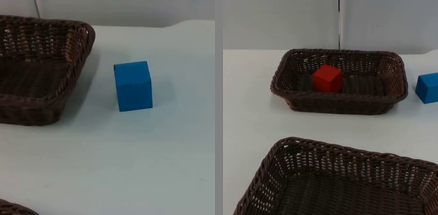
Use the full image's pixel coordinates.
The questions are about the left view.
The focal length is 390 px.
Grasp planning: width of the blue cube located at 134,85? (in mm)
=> 51 millimeters, roughly.
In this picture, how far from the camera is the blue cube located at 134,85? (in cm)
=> The depth is 54.9 centimeters.
